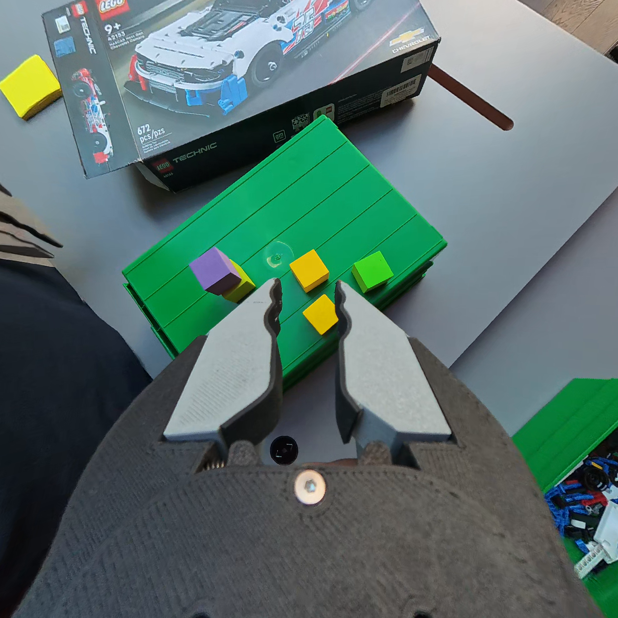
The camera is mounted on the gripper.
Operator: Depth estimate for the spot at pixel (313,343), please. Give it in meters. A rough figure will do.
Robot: About 0.24m.
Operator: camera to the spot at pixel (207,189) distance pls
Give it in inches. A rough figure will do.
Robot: About 15in.
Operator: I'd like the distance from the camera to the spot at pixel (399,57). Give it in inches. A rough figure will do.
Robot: About 12in.
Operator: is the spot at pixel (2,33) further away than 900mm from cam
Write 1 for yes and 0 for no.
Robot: 0
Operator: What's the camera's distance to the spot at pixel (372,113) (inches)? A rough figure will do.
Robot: About 15in.
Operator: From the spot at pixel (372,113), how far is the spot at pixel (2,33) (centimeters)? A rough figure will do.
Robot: About 64cm.
